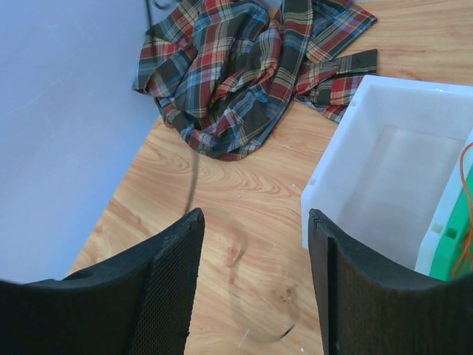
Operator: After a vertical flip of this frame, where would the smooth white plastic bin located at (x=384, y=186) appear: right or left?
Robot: right
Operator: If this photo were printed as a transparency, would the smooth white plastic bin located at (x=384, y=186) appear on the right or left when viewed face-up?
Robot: right
